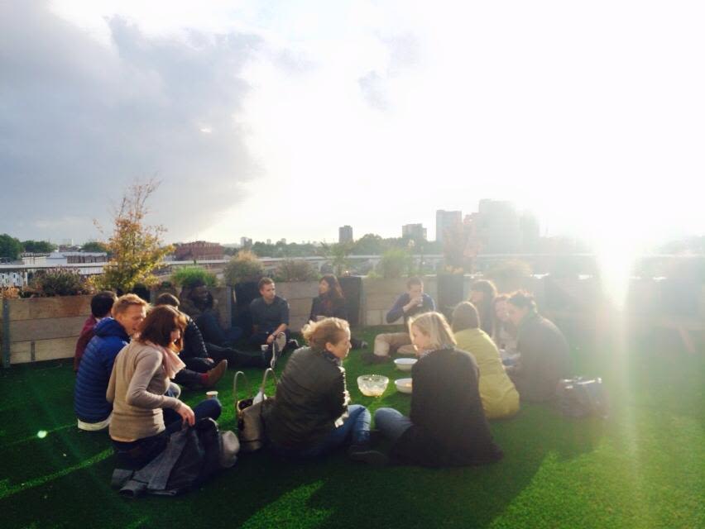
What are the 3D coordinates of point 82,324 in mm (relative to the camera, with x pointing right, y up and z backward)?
(-4027, -894, -7215)

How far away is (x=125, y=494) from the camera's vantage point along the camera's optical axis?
122 inches

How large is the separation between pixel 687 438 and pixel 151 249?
7262 mm

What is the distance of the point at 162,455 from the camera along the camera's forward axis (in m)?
3.20

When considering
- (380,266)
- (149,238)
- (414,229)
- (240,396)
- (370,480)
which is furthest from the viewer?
(414,229)

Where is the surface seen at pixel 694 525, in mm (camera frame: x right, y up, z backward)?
(1897, -1447, -2684)

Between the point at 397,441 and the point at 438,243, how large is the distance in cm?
1053

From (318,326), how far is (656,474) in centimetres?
249

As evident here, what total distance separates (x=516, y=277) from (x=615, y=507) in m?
6.08

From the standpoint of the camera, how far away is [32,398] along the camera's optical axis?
526 centimetres

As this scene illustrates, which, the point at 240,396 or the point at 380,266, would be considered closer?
the point at 240,396

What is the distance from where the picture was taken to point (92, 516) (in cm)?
290

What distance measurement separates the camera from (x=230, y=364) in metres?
6.51

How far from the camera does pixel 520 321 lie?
465cm

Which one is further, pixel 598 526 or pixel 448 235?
pixel 448 235

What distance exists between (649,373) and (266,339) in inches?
199

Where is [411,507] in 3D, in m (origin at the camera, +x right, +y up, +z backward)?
(0.35, -1.45, -2.88)

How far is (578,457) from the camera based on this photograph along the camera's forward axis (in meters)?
3.54

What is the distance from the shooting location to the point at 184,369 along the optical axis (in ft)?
17.5

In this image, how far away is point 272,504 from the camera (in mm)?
2951

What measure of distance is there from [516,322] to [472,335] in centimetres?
88

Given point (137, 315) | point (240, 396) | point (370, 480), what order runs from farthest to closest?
point (240, 396), point (137, 315), point (370, 480)
